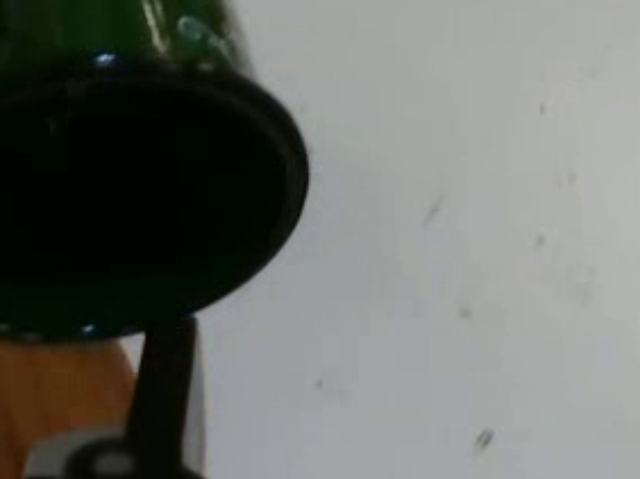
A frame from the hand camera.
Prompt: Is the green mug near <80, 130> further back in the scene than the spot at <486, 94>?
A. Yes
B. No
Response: B. No

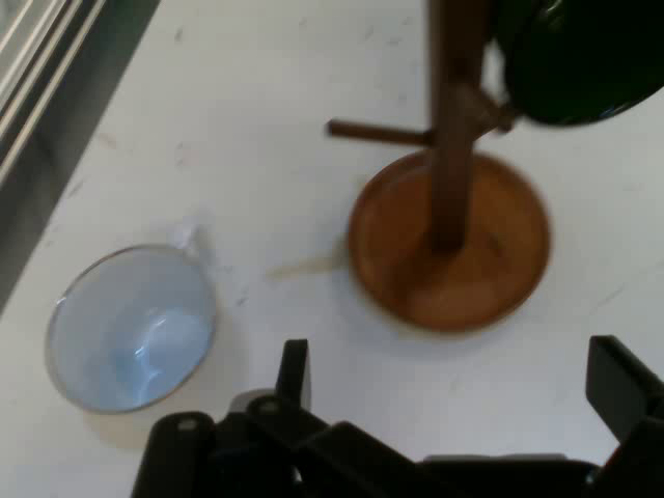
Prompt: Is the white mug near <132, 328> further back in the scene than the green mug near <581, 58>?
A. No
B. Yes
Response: B. Yes

